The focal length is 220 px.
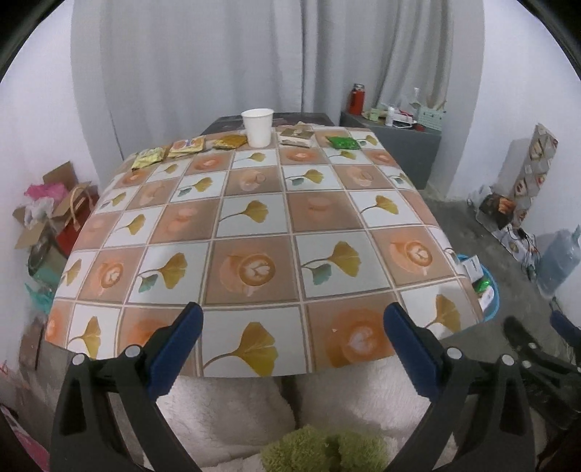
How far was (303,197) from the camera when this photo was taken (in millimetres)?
339

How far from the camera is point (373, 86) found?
1.041 m

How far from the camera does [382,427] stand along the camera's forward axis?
0.473 feet

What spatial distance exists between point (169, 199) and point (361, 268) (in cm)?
32.7

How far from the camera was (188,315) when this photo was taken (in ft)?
0.305

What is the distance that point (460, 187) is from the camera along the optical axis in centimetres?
114.0

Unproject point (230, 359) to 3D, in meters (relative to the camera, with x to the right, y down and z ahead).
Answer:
(-0.051, 0.099, 0.172)

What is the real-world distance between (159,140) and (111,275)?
3.832ft

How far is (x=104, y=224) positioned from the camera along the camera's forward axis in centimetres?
30.3

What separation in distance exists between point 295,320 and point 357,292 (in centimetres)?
7.0

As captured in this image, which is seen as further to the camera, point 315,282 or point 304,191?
point 304,191

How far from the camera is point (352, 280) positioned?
9.01 inches

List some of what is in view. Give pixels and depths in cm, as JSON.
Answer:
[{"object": "cup", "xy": [257, 127], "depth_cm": 44.3}, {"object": "table", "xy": [254, 225], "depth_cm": 29.5}]

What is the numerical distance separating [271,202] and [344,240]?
127 mm

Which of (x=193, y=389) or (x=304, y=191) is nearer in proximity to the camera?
(x=193, y=389)

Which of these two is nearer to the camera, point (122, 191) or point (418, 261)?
point (418, 261)

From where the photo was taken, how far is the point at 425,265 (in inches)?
9.34

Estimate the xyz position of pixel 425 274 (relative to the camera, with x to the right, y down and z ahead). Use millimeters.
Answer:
(160, 35, 228)
